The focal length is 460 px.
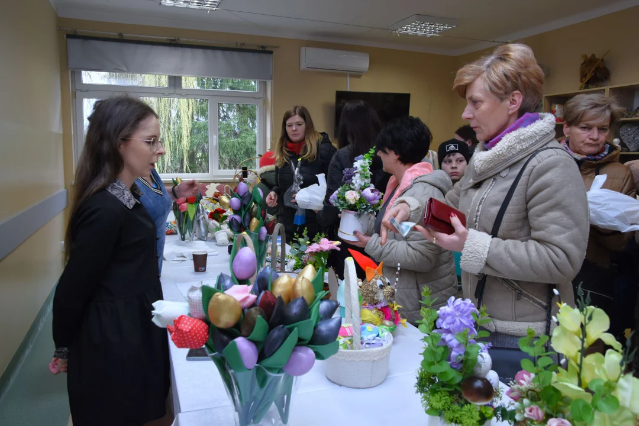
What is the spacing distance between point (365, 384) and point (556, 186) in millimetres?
700

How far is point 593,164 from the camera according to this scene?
239cm

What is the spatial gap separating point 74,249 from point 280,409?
0.77 m

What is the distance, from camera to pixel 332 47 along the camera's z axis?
6.69m

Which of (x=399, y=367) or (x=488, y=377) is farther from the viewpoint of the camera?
(x=399, y=367)

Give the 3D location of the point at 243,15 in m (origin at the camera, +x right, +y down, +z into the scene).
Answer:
(-0.94, -2.44, 5.69)

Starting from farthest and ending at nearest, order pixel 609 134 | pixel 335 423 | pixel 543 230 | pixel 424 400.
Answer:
pixel 609 134, pixel 543 230, pixel 335 423, pixel 424 400

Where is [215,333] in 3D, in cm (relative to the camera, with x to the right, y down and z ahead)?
(-18, 21, 80)

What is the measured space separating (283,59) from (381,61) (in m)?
1.57

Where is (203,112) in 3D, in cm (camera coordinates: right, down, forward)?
(-161, -139, 638)

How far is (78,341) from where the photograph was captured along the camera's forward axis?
1367 millimetres

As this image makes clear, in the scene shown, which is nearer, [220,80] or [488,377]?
[488,377]

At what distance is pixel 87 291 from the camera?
4.30 ft

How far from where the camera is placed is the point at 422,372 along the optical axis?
811mm

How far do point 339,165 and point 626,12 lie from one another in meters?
4.18

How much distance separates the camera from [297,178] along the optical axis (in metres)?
3.06

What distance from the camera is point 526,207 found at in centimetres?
127

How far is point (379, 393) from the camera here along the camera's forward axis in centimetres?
112

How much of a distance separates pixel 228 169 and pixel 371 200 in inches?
196

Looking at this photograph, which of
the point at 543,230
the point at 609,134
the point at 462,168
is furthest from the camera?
the point at 609,134

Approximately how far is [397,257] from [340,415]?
30.3 inches

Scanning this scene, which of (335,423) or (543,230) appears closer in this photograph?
(335,423)

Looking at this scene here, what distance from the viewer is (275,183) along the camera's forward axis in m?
3.41
